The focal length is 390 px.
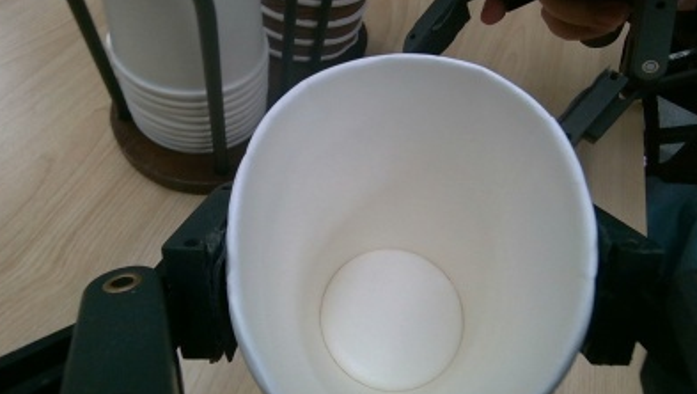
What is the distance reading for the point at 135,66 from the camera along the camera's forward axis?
6.62 inches

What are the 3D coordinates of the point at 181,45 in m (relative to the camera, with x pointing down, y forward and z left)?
(-0.062, 0.156, 0.068)

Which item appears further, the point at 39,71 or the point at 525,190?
the point at 39,71

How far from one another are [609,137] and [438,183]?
0.28 metres

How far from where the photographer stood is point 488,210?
0.09m

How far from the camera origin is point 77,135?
0.709 feet

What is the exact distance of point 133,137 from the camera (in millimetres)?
210

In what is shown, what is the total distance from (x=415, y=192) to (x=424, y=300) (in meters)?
0.04

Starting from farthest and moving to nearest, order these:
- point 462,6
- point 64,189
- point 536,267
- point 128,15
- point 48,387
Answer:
point 64,189 → point 462,6 → point 128,15 → point 536,267 → point 48,387

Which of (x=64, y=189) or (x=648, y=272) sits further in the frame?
(x=64, y=189)

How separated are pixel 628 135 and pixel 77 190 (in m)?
0.39

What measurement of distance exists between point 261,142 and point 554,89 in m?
0.33

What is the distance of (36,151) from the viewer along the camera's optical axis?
0.677 ft

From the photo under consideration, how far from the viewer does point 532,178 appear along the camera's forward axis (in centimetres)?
8.0

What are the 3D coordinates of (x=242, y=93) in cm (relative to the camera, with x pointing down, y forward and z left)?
(-5.1, 19.0, 5.2)

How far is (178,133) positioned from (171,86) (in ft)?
0.10

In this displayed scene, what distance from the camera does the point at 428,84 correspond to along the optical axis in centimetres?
8.6

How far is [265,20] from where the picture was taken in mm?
239

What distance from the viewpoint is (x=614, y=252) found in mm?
70

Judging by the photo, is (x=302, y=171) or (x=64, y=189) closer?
(x=302, y=171)

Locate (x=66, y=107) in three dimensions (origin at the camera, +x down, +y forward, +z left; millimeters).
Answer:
(-53, 225, 166)

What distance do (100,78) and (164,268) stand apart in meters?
0.23

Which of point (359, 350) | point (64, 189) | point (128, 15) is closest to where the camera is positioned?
point (359, 350)
